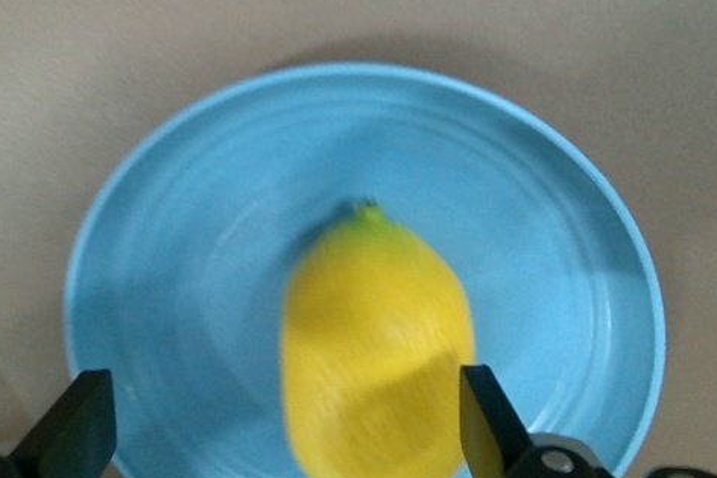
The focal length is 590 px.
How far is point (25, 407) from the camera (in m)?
0.260
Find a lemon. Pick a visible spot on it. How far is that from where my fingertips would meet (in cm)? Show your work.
Where the fingertips would meet: pixel (288, 375), depth ≈ 16.4 cm
Lemon: pixel (375, 342), depth ≈ 16.9 cm
Forward = object depth - fingertip depth = 16.9 - 16.4 = 0.5 cm
Right of the fingertips ≈ 2.5 cm
Down from the fingertips ≈ -0.8 cm
Distance = sqrt(forward^2 + right^2 + down^2) = sqrt(0.5^2 + 2.5^2 + (-0.8)^2) = 2.7 cm
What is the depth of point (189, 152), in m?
0.198
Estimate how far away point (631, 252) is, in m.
0.186
